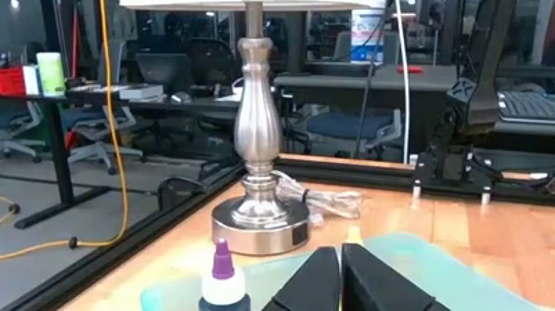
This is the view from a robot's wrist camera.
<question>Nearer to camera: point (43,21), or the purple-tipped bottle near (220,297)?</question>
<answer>purple-tipped bottle near (220,297)</answer>
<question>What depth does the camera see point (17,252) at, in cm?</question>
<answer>197.3</answer>
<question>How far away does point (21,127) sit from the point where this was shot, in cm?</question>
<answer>347.5</answer>
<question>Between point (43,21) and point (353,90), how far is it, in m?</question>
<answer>3.030</answer>
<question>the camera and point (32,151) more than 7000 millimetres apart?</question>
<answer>no</answer>
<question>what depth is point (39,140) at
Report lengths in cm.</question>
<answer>348.2</answer>
